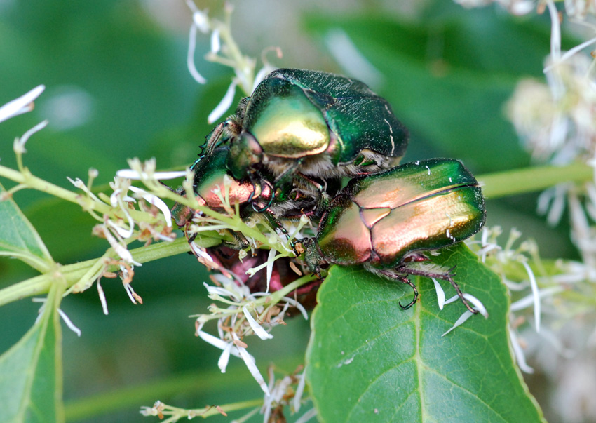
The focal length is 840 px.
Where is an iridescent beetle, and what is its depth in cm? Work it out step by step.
Pixel: (310, 132)
Edges: (207, 136), (404, 128)
Apparent span = √((404 - 207)² + (136 - 128)²) = 197 px
Real span ≈ 1.7 cm
Depth = focal length · real span / apparent span = 840 · 1.7 / 197 = 7.2 cm
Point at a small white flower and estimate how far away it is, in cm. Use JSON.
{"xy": [145, 175], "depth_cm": 6.3}
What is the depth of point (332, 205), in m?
0.072
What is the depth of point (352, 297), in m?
0.066
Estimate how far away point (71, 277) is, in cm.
6.5
